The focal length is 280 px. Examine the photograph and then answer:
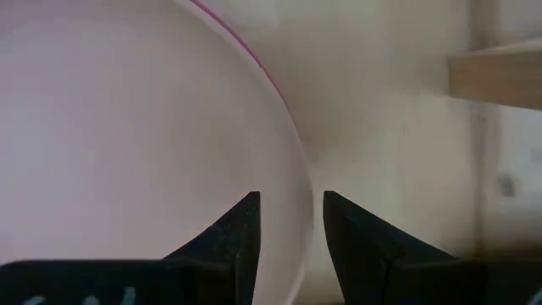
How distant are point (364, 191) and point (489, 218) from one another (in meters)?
0.071

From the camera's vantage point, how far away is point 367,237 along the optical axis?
69 mm

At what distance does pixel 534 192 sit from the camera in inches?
5.61

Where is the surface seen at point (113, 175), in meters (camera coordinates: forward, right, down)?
(0.140, -0.080, 0.011)

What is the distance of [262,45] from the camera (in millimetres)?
122

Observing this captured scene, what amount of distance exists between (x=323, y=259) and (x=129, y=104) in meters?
0.129

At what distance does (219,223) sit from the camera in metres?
0.076

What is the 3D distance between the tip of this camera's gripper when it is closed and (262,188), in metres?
0.032

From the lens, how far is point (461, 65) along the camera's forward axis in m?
0.118

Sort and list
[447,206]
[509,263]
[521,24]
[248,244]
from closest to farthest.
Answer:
[509,263] < [248,244] < [521,24] < [447,206]

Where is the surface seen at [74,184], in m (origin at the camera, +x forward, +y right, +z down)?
(0.141, -0.101, 0.015)

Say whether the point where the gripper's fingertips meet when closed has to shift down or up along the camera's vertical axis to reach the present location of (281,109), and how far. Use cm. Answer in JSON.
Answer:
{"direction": "up", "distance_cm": 3.9}

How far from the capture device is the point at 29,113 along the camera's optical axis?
5.10 inches

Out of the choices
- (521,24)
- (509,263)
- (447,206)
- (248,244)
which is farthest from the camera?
(447,206)

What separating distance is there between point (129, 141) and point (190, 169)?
0.033 metres

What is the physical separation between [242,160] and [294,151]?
0.026 meters

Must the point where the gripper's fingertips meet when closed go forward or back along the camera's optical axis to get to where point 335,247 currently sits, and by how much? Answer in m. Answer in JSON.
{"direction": "back", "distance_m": 0.018}

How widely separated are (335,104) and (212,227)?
3.33 inches

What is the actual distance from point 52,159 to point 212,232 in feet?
0.386

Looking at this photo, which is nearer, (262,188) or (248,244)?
(248,244)

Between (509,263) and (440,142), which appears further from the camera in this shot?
(440,142)

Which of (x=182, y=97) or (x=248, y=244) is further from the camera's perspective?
(x=182, y=97)

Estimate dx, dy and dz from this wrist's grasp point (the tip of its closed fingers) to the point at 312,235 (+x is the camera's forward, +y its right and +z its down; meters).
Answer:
(0.032, 0.012, 0.023)

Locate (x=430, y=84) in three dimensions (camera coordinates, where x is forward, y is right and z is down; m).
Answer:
(0.127, 0.076, -0.033)

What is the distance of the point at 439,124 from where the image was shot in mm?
132

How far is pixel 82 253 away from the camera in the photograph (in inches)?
5.98

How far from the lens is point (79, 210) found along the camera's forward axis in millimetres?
145
